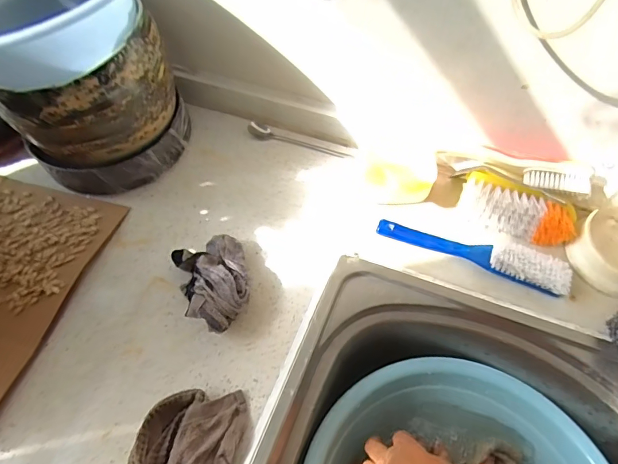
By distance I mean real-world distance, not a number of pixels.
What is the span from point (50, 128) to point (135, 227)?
0.488 ft

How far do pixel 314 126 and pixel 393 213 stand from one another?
0.606 ft

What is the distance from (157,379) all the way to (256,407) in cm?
11.3

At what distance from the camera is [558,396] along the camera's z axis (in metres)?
0.492

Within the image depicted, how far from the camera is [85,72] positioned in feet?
1.543

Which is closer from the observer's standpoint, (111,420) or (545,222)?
(111,420)

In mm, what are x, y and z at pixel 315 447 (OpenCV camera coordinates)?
(7, 236, 467)

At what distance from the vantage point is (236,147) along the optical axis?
0.636 meters

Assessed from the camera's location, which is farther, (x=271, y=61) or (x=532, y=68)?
(x=271, y=61)

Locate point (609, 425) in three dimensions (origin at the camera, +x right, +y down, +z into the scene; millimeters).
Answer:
(336, 217, 458)

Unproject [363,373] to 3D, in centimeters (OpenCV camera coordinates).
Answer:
(6.7, 17.2, 51.5)

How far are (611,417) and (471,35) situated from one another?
17.46 inches

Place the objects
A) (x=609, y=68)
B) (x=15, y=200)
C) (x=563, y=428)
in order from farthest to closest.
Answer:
(x=15, y=200) > (x=563, y=428) > (x=609, y=68)

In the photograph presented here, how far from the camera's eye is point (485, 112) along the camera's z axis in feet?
1.711

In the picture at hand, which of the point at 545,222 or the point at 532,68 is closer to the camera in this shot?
the point at 532,68

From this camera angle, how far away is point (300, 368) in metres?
0.461

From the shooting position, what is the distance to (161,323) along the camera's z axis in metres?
0.503

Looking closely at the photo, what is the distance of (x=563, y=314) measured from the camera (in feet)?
1.579

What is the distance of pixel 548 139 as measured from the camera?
1.691ft

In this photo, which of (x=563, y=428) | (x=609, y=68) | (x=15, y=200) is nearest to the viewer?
(x=609, y=68)

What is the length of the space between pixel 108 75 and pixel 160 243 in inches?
8.04

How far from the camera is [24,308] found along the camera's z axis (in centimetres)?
51.1

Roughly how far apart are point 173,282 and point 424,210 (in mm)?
337
